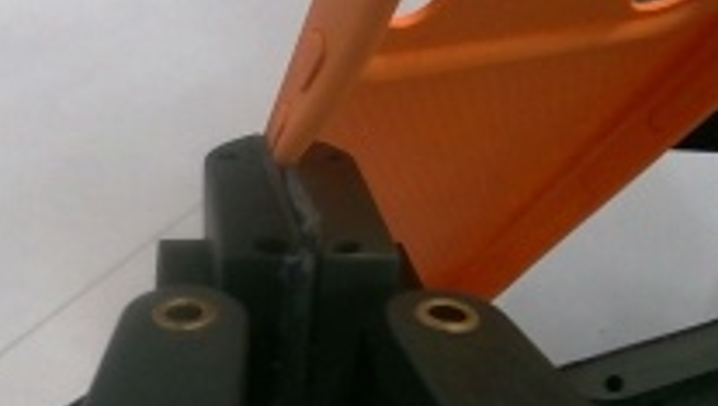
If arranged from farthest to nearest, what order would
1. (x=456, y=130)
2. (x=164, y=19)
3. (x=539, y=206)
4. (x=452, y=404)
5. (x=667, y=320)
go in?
1. (x=667, y=320)
2. (x=164, y=19)
3. (x=539, y=206)
4. (x=456, y=130)
5. (x=452, y=404)

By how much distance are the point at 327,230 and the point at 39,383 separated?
5.69 inches

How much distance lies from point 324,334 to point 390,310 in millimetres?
10

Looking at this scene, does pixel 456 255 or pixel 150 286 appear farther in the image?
pixel 150 286

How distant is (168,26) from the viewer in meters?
0.305

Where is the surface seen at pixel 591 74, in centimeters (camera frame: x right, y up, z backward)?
(3.7, 2.1, -13.5)

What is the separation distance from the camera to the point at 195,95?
0.292 m

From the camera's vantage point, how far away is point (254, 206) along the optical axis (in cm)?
10.0

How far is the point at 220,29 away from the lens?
0.321 metres

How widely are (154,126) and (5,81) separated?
5.5 centimetres

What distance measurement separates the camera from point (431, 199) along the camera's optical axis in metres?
0.157

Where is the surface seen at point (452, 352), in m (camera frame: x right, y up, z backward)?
(0.009, -0.015, -0.076)

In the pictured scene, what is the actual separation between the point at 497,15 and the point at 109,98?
0.621 feet

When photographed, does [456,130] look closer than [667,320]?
Yes

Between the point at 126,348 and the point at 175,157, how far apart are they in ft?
0.677

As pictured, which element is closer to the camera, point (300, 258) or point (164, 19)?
point (300, 258)

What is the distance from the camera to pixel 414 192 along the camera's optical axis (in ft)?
0.496

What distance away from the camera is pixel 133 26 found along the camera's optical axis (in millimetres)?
295

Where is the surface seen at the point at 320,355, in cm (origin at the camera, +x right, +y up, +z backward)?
(-0.5, -1.8, -8.9)

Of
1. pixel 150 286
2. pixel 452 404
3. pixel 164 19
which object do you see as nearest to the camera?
pixel 452 404

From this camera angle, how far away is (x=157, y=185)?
0.259 meters

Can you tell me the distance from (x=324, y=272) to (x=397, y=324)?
11 mm

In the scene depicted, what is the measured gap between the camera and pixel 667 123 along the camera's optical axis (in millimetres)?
144
